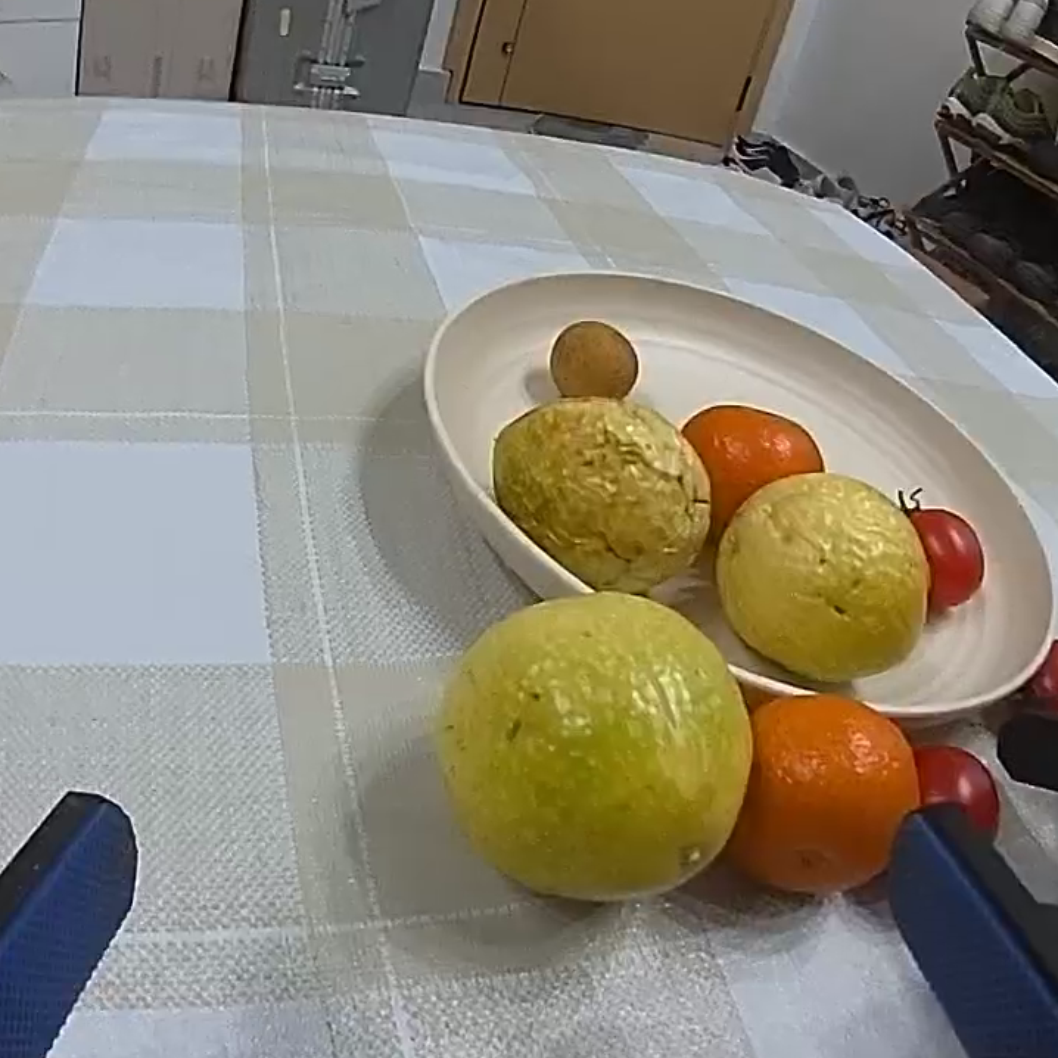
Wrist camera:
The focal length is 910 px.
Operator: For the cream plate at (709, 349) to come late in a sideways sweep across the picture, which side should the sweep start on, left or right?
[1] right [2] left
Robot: 2
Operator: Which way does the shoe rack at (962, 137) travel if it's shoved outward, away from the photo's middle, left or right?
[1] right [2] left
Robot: 1
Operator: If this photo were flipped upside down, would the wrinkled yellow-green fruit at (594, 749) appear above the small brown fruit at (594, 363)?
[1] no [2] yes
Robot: 2
